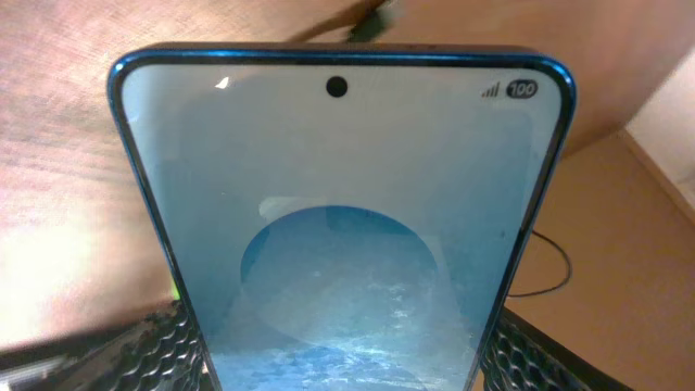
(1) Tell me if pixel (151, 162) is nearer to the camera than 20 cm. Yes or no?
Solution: yes
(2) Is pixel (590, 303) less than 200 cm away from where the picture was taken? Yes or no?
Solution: yes
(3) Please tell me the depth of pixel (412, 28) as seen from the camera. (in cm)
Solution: 17.5
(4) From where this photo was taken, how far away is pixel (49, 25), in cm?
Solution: 10.5
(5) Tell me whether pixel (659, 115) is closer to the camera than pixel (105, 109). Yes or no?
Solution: no
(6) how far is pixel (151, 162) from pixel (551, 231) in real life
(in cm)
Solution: 86.7
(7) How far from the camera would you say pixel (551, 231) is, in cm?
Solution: 77.7
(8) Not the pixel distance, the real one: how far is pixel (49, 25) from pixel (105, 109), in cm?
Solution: 3.9
